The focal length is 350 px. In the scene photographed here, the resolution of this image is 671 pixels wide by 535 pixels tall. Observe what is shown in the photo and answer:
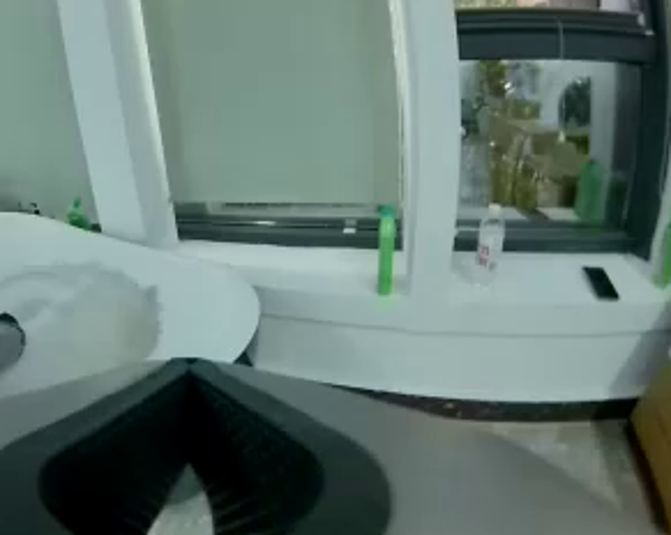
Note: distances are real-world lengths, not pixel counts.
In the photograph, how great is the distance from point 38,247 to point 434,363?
1295mm

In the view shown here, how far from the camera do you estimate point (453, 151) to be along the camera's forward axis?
30.22 inches

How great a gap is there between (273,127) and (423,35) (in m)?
0.469

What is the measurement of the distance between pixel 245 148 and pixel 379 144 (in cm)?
38.1

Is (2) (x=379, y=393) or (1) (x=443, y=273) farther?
(2) (x=379, y=393)

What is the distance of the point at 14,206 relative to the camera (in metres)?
1.124

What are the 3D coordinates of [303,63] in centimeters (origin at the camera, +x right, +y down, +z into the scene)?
(-5.4, -53.8, 84.9)

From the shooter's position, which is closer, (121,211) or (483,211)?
(121,211)

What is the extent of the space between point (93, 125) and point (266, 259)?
2.302ft

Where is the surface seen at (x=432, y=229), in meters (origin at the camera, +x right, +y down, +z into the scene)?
(0.225, -0.083, 0.857)

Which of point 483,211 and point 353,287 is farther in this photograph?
point 483,211

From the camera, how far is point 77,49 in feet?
2.268

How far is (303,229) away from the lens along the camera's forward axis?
3.937ft

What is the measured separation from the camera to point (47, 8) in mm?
712

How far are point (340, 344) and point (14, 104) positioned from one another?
155.1cm

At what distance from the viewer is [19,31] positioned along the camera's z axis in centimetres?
74.2

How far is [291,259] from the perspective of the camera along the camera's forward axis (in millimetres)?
1114

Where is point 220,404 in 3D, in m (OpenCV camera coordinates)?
(-0.029, 0.039, 0.093)

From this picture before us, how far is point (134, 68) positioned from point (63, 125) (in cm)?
43.6

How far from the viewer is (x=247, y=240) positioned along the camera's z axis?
3.945 feet

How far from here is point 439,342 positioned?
3.351 feet
